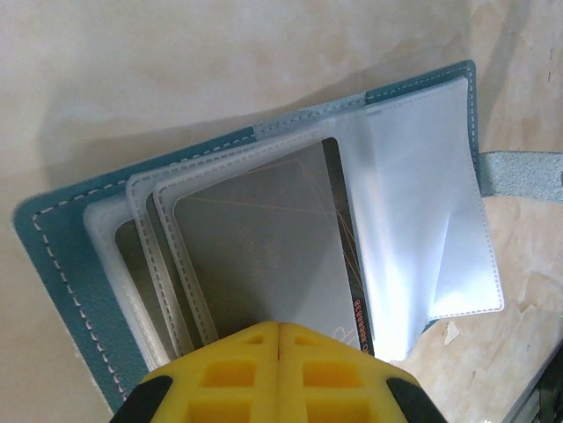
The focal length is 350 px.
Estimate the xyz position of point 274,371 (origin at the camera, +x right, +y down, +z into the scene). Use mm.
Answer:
(0, 30, 67)

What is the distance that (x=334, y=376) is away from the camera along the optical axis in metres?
0.07

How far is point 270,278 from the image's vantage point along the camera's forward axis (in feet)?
0.31

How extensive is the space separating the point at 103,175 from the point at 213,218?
0.083 feet

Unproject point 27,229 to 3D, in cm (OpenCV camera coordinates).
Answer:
(-4.8, 0.3, 6.6)

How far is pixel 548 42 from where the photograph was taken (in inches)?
8.42

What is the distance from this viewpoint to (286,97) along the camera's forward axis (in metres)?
0.10

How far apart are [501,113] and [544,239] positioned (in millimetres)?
115

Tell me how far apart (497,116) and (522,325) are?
0.15 meters

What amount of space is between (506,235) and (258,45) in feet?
0.62

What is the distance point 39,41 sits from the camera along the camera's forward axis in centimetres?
6.9

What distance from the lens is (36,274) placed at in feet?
0.24

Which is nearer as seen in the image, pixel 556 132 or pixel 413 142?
pixel 413 142

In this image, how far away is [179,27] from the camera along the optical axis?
84 mm

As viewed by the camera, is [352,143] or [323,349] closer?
[323,349]

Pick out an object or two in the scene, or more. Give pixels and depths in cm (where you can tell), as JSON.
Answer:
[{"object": "clear sleeves", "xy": [413, 176]}, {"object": "grey card", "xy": [255, 256], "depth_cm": 8.9}, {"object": "card holder", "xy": [62, 264], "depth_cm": 6.9}]

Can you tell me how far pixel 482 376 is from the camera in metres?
0.21

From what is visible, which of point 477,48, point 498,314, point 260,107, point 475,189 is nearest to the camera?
point 260,107
